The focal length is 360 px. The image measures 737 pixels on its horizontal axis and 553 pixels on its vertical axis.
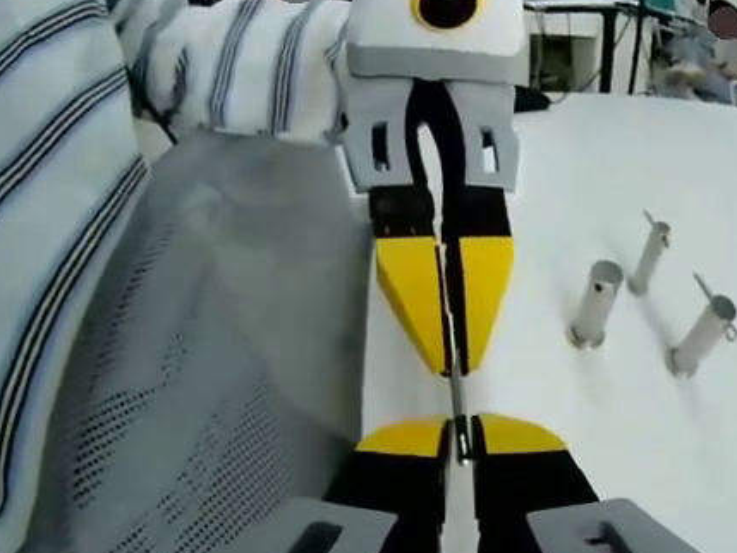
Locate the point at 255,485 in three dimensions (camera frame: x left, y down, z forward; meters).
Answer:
(0.069, 0.114, 0.171)

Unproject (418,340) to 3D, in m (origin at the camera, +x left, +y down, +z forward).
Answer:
(-0.016, 0.021, 0.117)

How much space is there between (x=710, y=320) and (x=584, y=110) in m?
0.443

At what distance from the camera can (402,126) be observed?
0.453 ft

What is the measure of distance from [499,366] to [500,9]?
0.644 ft

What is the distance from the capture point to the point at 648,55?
1313mm

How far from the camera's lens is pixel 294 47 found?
203 mm

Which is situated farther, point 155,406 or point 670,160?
point 670,160

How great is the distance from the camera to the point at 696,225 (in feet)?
0.784

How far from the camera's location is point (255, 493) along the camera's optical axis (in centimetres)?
16.7

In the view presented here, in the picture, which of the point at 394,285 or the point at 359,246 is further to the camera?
the point at 359,246

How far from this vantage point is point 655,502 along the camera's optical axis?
12.2 centimetres

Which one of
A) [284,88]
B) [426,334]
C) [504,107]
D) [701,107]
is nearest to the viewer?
[426,334]

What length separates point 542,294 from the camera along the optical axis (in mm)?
240

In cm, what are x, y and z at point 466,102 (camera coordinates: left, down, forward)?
(-4.0, -7.6, 14.1)

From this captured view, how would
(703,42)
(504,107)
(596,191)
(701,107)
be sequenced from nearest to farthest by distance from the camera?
(504,107), (596,191), (701,107), (703,42)

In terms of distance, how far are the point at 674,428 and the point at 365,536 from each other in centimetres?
20.7

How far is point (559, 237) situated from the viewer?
27.4cm

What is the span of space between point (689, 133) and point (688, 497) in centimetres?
52.5

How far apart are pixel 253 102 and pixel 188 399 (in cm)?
19.4

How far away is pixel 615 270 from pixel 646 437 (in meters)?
0.104

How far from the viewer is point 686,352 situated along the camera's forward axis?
0.502 ft

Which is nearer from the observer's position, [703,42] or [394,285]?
[394,285]
